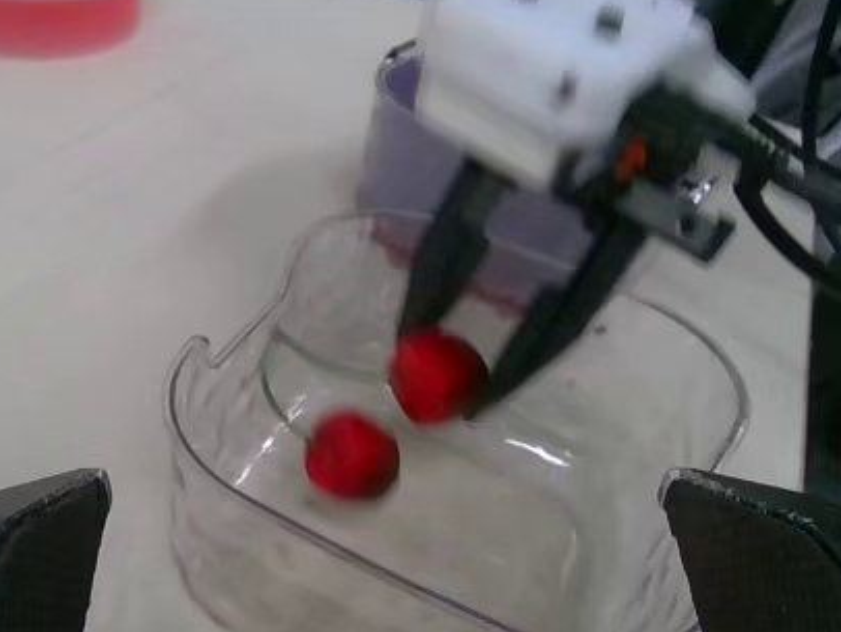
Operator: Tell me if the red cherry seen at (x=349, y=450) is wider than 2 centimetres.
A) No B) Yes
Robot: B
